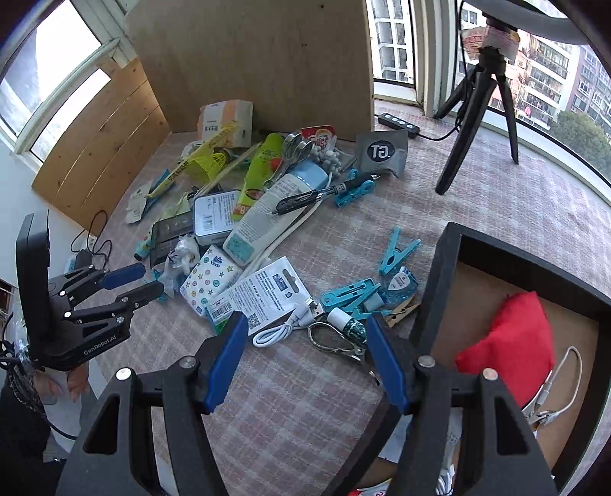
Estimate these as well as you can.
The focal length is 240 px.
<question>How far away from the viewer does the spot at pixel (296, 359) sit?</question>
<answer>Looks like 21.7 cm.</answer>
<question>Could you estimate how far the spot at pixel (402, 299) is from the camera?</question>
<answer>Looks like 20.3 cm.</answer>
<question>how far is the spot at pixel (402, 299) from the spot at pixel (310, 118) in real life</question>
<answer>approx 28.0 cm</answer>
